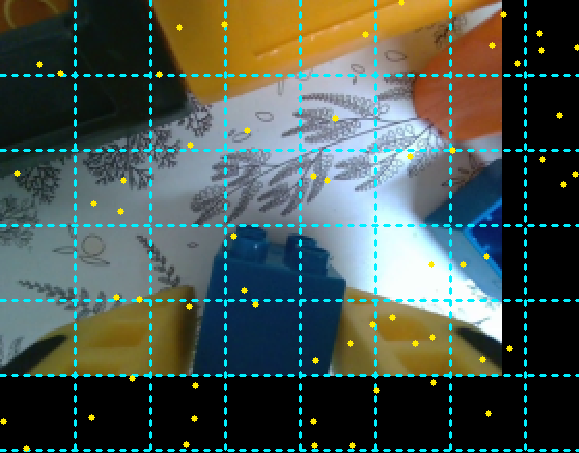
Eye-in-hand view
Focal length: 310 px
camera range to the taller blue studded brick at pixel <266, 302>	0.071m
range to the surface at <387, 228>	0.102m
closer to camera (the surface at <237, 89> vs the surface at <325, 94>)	the surface at <237, 89>
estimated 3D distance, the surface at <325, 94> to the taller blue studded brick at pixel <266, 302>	0.068m
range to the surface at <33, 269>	0.102m
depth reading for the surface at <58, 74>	0.061m
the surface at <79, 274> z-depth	0.102m
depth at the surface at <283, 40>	0.065m
